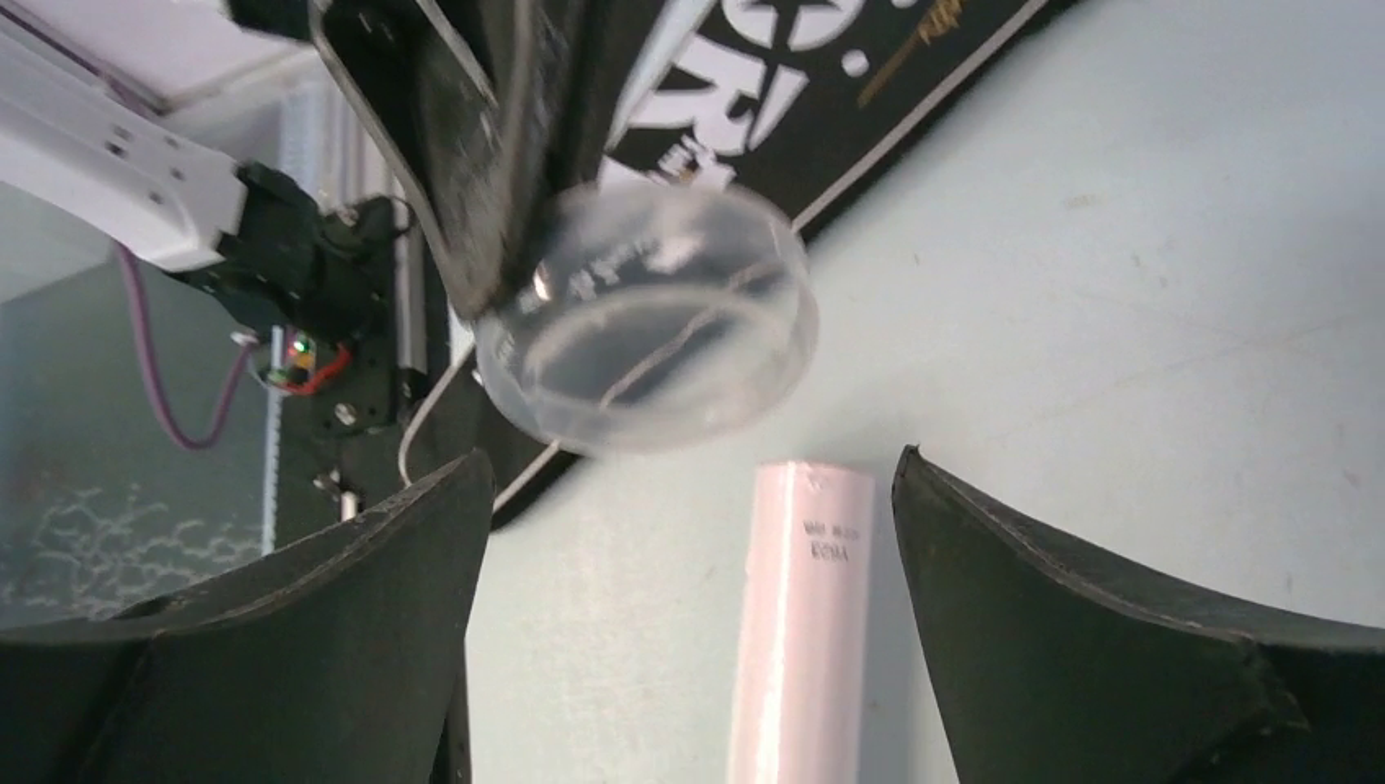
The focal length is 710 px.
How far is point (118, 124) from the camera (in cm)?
36.3
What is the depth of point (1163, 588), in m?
0.083
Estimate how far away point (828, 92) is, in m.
0.474
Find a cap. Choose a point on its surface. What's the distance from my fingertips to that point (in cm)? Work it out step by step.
Where the fingertips would meet: pixel (690, 472), depth ≈ 14.9 cm
Cap: pixel (655, 317), depth ≈ 11.1 cm
Ahead = object depth − fingertip depth = 11.1 − 14.9 = -3.8 cm
Right of the fingertips ≈ -0.5 cm
Down from the fingertips ≈ -2.9 cm
Distance = √(ahead² + right² + down²) = √((-3.8)² + (-0.5)² + (-2.9)²) = 4.8 cm
